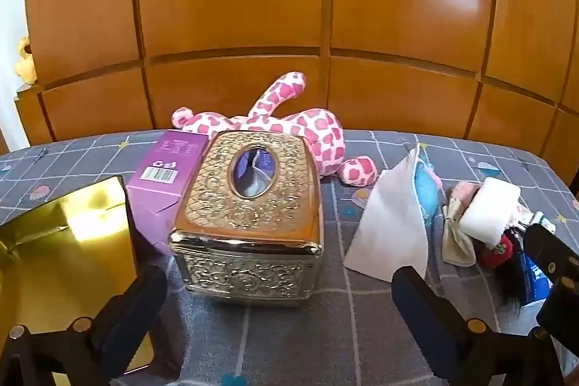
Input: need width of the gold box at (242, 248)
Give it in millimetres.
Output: I'd estimate 114 millimetres.
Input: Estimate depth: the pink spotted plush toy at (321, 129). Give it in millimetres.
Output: Looks like 314 millimetres.
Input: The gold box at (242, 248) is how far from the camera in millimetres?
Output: Depth: 184 millimetres.
